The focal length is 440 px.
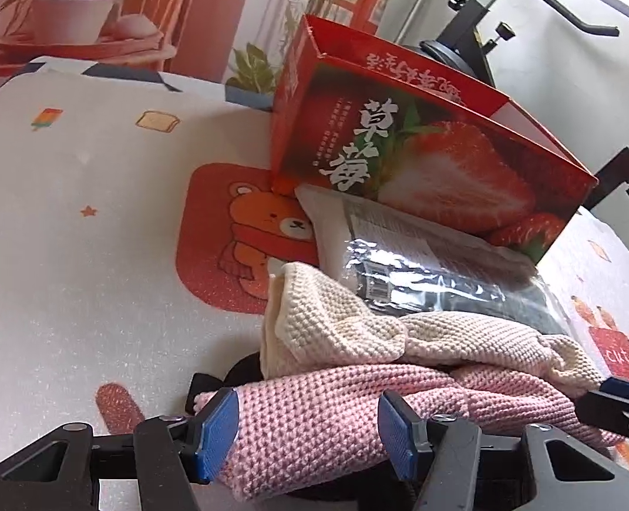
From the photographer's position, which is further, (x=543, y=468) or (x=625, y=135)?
(x=625, y=135)

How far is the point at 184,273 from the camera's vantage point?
0.275 metres

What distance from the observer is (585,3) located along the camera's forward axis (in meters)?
1.034

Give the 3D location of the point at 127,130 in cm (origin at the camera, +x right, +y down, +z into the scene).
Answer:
(-18.1, -12.6, 39.0)

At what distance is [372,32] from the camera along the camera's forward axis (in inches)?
39.98

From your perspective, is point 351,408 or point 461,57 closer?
point 351,408

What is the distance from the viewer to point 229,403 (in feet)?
0.416

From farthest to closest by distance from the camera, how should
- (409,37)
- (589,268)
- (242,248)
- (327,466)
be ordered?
(409,37) > (589,268) > (242,248) > (327,466)

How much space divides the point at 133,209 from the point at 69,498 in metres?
0.275

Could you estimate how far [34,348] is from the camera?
19.5 centimetres

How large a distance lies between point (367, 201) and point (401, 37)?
4.553 ft

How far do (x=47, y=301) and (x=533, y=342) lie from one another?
31.1 centimetres

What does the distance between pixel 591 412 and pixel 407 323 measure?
121 millimetres

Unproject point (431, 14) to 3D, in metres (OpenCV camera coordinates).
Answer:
(0.437, -0.911, 1.430)

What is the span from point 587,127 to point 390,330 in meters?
1.281

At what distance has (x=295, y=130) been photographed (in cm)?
34.3

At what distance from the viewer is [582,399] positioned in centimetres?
20.4

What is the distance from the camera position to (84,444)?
0.079 metres

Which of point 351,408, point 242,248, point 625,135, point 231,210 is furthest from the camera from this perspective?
point 625,135

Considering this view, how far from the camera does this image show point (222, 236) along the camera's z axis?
315 mm

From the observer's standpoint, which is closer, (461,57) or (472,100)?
(472,100)

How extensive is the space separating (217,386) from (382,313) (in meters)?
0.112

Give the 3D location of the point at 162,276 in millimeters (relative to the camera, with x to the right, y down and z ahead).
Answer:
(-96, 12, 266)
